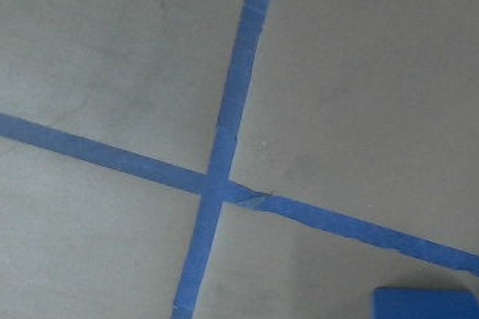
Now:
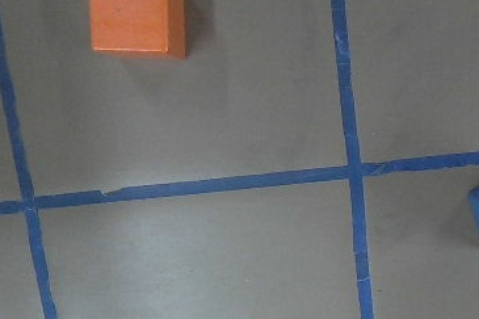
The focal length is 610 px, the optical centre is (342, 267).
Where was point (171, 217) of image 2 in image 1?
out of view
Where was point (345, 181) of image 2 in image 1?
[194, 198]
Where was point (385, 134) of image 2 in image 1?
[281, 152]
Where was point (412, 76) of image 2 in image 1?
[358, 80]
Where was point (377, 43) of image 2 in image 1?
[321, 1]
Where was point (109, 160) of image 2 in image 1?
out of view
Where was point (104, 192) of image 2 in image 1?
out of view
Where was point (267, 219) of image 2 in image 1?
[50, 205]
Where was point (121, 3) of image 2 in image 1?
out of view
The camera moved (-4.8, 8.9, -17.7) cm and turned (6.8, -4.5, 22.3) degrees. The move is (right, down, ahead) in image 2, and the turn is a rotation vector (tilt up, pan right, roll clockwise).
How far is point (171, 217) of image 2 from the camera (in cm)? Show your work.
In image 1: out of view, so can't triangulate
Depth ≈ 46.1 cm
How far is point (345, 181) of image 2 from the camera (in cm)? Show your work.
In image 1: (194, 198)
Lens distortion: small
Corrected for the turn = (194, 198) rotated by (-6.8, 4.5, -22.3) degrees = (242, 320)
Parallax in y = 320 - 181 = 139 px
Pixels from centre = 320 - 267 = 53 px
Depth = (focal length · move down - pixels from centre · move ahead) / parallax = (610 · 8.9 - 53 · (-17.7)) / 139 = (5429 - (-938.1)) / 139 = 6367.1 / 139 = 45.8 cm
